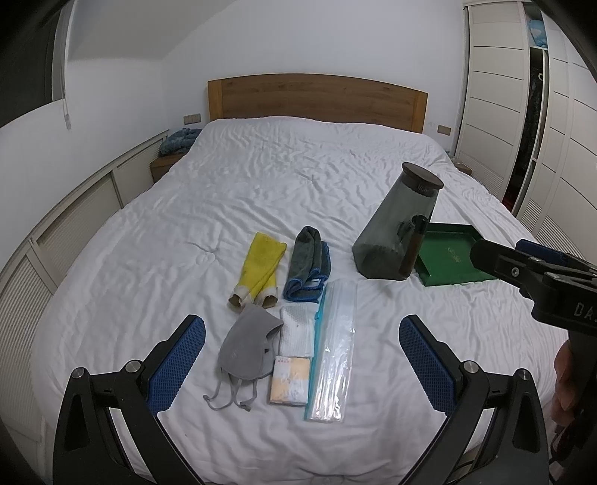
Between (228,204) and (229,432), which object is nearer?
(229,432)

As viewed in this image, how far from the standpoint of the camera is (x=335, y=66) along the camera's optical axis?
4.263ft

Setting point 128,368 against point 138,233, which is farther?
point 138,233

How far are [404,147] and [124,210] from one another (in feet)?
4.675

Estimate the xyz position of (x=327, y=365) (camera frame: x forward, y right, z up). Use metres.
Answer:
(0.300, 0.037, -0.159)

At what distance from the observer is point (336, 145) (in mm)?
1165

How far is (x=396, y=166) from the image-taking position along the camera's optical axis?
98.2 cm

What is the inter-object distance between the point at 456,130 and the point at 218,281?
236.8 cm

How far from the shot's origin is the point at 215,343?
322 millimetres

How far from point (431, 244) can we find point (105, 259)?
841 mm

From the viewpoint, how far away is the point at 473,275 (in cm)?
41.6

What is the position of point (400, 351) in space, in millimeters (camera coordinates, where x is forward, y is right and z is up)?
(312, 155, -152)

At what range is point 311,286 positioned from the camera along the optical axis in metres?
0.413

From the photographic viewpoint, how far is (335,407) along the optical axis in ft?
0.832

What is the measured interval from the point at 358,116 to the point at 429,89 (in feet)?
2.505

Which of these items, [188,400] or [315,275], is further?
[315,275]

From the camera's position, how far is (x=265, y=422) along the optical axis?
0.781 feet

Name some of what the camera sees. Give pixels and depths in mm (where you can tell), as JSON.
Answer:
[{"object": "wooden headboard", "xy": [316, 97], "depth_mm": 1420}, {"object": "clear zip bag", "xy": [336, 344]}, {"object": "white folded cloth", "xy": [296, 329], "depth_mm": 349}, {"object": "green tray", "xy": [447, 257], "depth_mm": 500}, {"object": "grey face mask", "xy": [247, 344], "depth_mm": 300}, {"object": "brown lid", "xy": [423, 177], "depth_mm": 333}]
